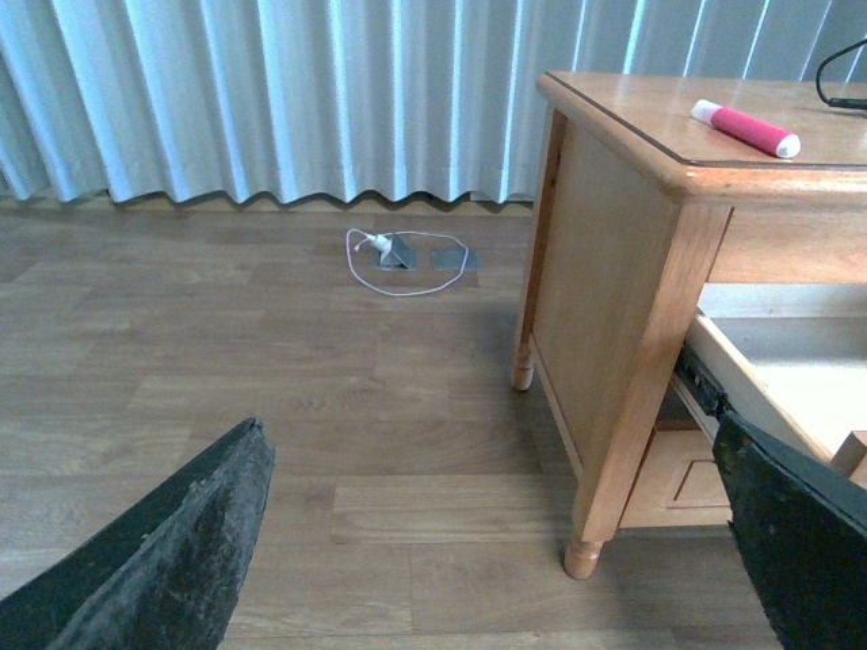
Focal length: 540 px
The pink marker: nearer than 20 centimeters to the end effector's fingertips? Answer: No.
